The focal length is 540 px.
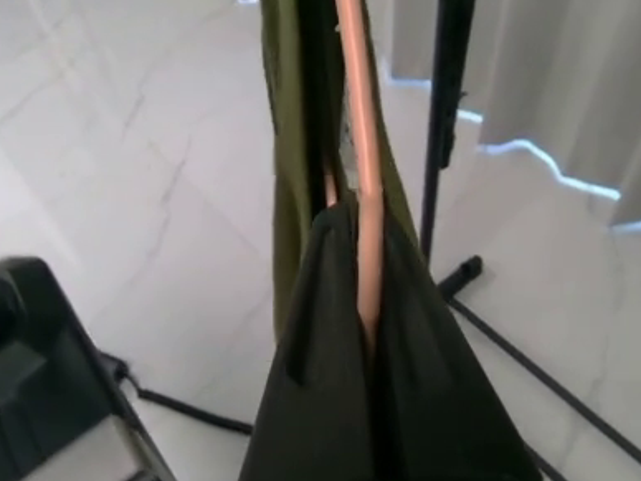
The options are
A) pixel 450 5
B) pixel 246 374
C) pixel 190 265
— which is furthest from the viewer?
pixel 190 265

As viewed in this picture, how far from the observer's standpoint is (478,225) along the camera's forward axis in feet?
4.460

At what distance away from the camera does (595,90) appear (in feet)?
3.970

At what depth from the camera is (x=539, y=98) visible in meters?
1.382

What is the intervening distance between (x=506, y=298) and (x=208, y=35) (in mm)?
1394

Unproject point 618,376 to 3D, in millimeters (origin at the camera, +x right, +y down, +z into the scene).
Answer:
(603, 275, 1095)

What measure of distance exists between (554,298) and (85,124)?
145.8 centimetres

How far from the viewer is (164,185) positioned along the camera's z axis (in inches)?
58.88

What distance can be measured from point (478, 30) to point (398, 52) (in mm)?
313

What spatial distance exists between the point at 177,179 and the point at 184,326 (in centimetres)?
47.4

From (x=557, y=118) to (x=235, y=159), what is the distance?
2.855ft

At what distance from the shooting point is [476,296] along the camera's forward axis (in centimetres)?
123.5

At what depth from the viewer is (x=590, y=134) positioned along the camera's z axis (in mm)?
1291

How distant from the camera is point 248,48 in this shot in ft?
6.064

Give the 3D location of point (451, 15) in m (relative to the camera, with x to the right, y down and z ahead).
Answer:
(0.161, -0.277, 0.658)

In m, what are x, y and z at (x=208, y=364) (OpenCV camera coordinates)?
(-0.246, 0.270, 1.163)

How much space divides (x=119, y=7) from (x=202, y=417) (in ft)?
5.740

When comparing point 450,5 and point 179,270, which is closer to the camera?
point 450,5

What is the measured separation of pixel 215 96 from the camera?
5.614ft

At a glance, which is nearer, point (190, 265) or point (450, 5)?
point (450, 5)

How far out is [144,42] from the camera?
6.373 feet

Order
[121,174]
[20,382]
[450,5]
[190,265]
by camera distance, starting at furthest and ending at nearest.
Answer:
[121,174] > [190,265] > [450,5] > [20,382]

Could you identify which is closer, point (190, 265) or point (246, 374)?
point (246, 374)
